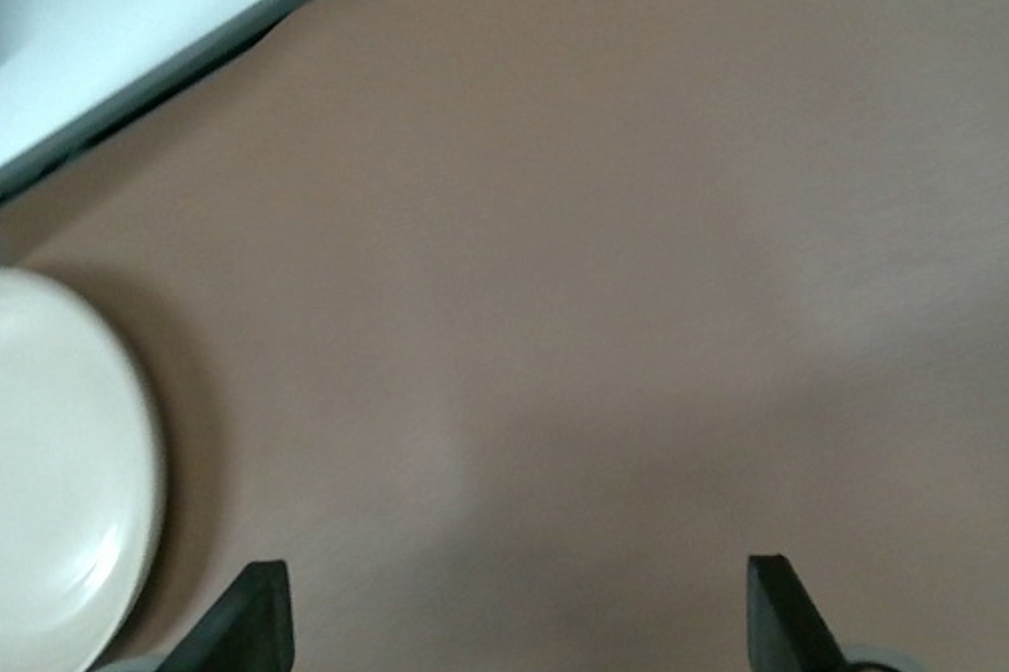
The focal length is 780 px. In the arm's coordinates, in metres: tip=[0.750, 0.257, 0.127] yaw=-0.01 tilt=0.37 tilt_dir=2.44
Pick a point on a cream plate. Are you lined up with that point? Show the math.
Cream plate: pixel (7, 484)
Spot straight below the gripper: (643, 484)
Error right in the image ~ -0.307 m
Error up in the image ~ -0.009 m
Image right, in the arm's axes = (cos(yaw), sin(yaw)) = (cos(-0.01), sin(-0.01)) = (1.000, -0.010)
Image up, in the arm's axes = (-sin(yaw), cos(yaw)) = (0.010, 1.000)
Move = error right * image right + error up * image up = -0.307 * (1.000, -0.010) + (-0.009) * (0.010, 1.000) = (-0.307, -0.006) m
New position = tip + move = (0.750, 0.257) + (-0.307, -0.006) = (0.443, 0.251) m
Distance to move = sqrt((-0.307)**2 + (-0.006)**2) = 0.307 m
Lined up (within 0.02 m)? 0.307 >= 0.02, so no
